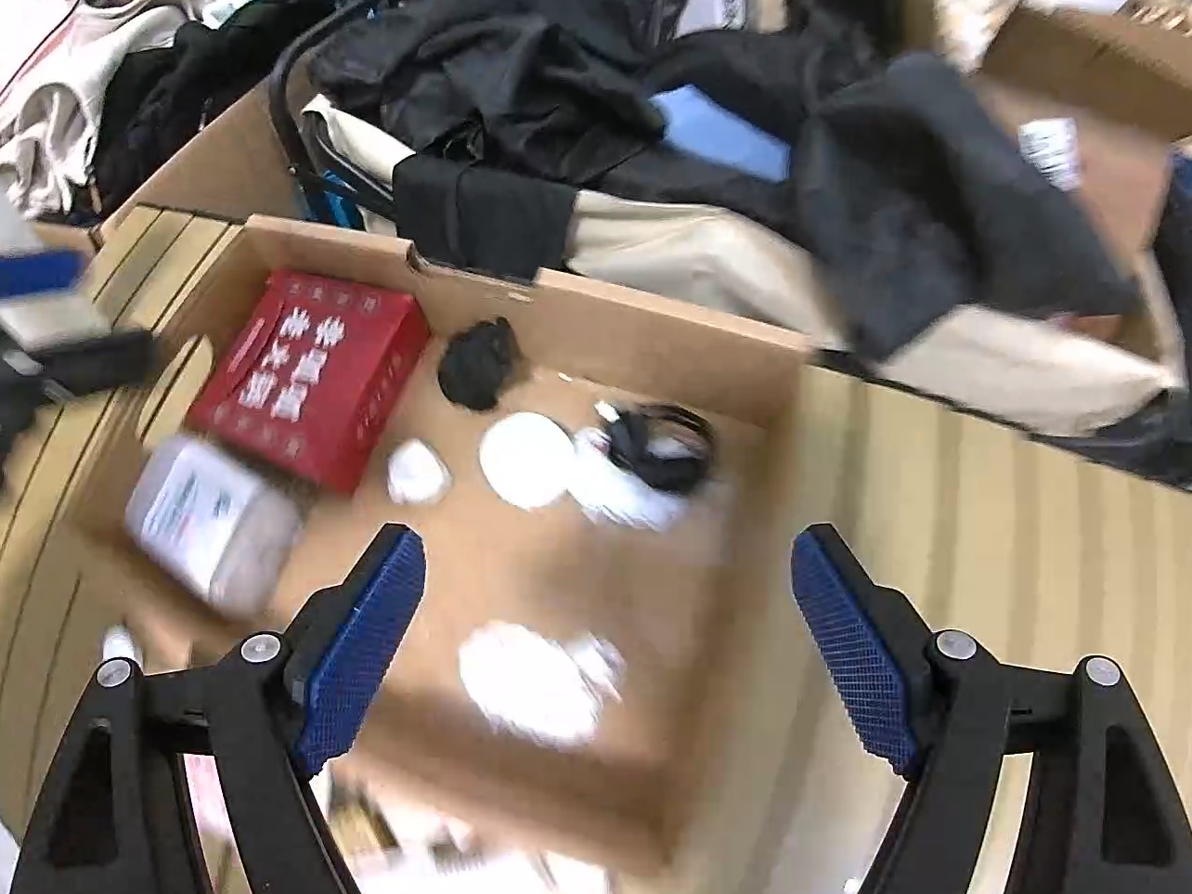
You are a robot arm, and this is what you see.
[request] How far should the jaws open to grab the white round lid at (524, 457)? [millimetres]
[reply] 42 mm.
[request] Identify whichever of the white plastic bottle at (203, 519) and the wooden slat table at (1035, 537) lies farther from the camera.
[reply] The wooden slat table.
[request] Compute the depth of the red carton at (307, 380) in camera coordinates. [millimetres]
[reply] 256 mm.
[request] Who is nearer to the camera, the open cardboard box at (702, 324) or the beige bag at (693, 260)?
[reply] The open cardboard box.
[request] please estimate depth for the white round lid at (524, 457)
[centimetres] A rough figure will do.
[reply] 25 cm.
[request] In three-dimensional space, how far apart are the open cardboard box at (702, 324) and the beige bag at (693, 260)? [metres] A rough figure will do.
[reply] 0.12 m.
